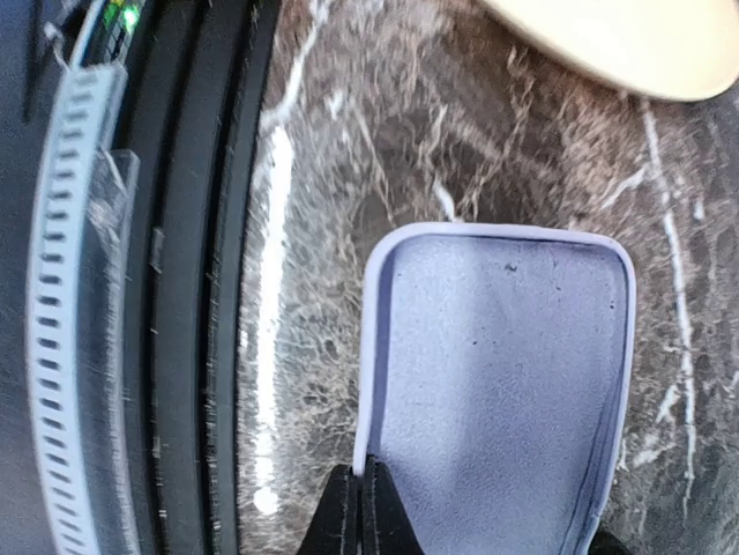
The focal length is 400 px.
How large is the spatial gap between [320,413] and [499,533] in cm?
8.7

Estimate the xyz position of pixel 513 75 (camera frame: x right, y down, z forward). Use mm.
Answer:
(70, -92, 154)

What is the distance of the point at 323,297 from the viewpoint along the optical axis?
15.5cm

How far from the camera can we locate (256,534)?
15.3 cm

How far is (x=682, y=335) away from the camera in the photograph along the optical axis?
14.6 cm

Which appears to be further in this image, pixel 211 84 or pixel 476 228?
pixel 211 84

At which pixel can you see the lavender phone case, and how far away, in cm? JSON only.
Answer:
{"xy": [495, 370], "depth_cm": 12.6}

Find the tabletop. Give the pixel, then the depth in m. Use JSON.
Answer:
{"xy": [381, 139], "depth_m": 0.156}

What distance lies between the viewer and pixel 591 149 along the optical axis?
152mm

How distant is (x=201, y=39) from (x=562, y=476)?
25.2 cm

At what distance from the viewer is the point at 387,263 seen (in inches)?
4.95

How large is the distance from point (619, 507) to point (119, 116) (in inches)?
12.43

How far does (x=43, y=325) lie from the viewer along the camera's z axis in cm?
15.8

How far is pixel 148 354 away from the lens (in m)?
0.158

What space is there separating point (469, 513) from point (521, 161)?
14.1 centimetres

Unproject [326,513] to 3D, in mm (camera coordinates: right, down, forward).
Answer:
(-6, 46, 68)

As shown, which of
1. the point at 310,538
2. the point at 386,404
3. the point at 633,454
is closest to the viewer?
the point at 310,538

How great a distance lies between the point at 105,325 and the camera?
0.513 feet

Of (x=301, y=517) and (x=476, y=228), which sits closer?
(x=476, y=228)
